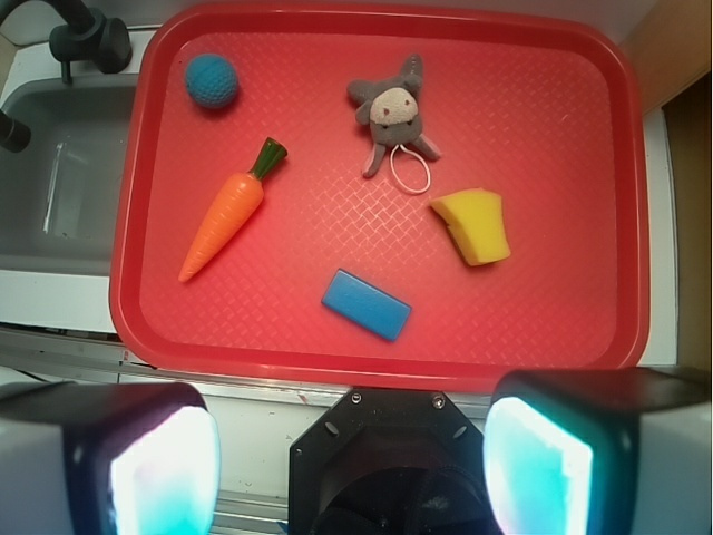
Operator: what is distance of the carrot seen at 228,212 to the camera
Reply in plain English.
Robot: 26.9 cm.
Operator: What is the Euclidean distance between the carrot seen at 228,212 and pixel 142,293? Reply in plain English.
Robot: Roughly 10.0 cm in a straight line.
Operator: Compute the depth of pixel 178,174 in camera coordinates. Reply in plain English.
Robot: I'd estimate 29.7 cm.
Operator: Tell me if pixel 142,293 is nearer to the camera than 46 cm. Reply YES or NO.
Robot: YES
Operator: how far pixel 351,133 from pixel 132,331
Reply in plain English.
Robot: They're about 23.1 cm apart.
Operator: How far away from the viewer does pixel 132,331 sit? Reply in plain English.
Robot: Somewhere near 27.5 cm.
